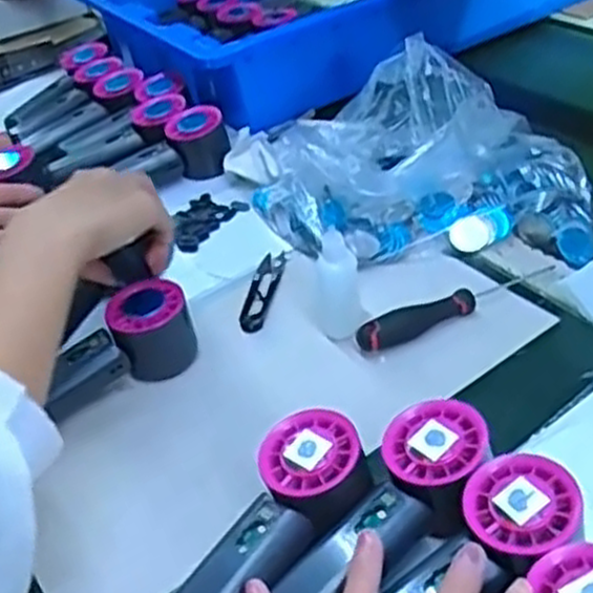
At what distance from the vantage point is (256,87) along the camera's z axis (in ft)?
2.844

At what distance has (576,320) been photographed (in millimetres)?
590

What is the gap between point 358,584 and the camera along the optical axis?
1.289ft

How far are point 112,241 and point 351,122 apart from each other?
1.083 ft

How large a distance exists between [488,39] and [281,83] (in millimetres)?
317

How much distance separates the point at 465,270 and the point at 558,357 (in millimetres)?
119

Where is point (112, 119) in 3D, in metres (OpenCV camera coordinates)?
(-0.200, -0.193, 0.894)

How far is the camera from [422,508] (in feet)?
1.439

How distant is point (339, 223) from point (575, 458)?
296mm

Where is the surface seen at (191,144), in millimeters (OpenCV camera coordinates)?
(-104, -151, 818)

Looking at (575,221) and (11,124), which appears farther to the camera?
(11,124)

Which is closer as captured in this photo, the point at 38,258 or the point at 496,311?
the point at 38,258

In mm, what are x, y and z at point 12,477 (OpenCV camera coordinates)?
(-137, 87, 406)

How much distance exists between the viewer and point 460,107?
0.728m

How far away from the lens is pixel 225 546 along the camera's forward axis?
44.6 centimetres

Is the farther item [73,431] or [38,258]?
[73,431]

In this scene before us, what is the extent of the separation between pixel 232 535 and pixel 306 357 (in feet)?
0.602

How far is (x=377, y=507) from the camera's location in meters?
0.448

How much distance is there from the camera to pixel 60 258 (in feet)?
1.574

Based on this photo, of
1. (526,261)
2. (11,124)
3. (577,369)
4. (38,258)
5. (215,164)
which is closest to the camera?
(38,258)

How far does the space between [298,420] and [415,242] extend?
24.4cm

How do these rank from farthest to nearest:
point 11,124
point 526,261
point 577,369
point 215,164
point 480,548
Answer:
point 11,124 > point 215,164 > point 526,261 > point 577,369 > point 480,548

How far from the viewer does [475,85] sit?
736 millimetres
